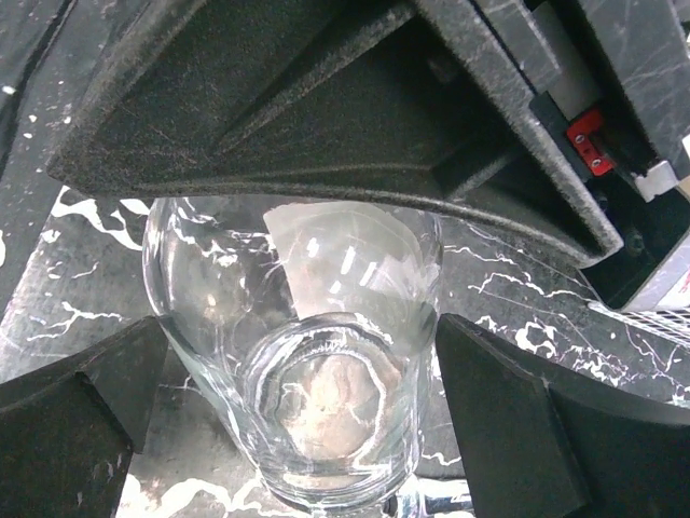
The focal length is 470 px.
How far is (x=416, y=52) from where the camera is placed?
83 millimetres

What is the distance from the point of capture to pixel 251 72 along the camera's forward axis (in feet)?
0.26

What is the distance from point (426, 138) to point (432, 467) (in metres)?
0.26

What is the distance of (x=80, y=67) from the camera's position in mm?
241

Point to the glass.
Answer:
(313, 313)

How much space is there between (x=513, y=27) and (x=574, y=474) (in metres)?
0.07

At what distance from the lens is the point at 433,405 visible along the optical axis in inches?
12.13

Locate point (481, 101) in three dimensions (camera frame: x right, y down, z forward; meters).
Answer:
(0.026, -0.030, 0.091)

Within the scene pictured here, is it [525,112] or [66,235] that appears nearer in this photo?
[525,112]

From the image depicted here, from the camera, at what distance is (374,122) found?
0.09 metres

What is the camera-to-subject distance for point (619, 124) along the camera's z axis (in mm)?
100

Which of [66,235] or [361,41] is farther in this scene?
[66,235]

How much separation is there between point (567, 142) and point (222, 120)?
7.3cm

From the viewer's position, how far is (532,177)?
0.331ft

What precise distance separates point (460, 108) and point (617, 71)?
0.03 meters

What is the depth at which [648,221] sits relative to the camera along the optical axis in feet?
0.46

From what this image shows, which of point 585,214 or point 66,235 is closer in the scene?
point 585,214

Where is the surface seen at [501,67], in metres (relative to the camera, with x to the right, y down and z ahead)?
(0.023, -0.028, 0.070)
